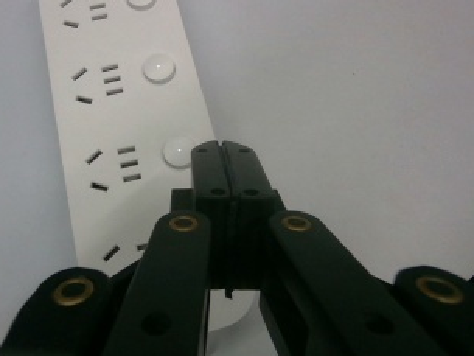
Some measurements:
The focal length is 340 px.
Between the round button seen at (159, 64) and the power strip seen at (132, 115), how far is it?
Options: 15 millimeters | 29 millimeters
29 millimeters

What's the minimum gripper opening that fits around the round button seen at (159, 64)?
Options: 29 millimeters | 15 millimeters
15 millimeters

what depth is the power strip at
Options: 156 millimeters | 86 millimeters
156 millimeters

